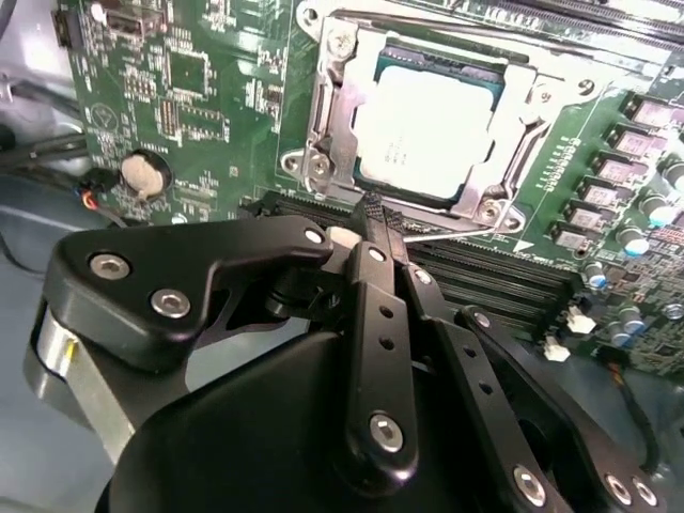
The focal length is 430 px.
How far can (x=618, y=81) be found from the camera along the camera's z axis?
0.444 feet

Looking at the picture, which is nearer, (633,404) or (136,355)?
(136,355)

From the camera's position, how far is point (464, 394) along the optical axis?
79 millimetres

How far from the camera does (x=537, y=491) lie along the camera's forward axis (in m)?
0.06

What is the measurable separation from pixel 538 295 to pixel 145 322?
17.2 cm

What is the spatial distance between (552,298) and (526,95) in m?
0.09

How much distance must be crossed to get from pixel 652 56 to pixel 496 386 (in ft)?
0.39

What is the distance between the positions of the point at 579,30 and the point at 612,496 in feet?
0.41

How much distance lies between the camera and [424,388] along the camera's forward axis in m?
0.09

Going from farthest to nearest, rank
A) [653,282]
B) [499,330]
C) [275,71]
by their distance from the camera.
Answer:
1. [653,282]
2. [275,71]
3. [499,330]

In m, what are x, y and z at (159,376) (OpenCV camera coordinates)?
(-0.030, 0.020, 0.071)

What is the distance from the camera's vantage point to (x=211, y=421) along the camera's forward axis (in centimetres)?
6.0

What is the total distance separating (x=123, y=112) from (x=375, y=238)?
12.5cm

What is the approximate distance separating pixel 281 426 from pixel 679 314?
196mm

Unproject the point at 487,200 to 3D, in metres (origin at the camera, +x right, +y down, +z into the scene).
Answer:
(0.057, -0.021, 0.164)

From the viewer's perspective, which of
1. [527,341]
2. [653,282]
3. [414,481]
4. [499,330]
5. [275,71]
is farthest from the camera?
[527,341]

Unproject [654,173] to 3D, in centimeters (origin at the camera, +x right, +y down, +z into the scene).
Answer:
(11.3, -2.9, 15.1)

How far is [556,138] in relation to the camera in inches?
5.89

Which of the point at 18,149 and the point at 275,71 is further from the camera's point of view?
the point at 18,149

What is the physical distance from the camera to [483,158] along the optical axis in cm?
15.3

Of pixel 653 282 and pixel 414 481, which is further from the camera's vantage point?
pixel 653 282

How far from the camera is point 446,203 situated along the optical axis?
0.17 m

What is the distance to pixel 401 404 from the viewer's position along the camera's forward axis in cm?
6.8
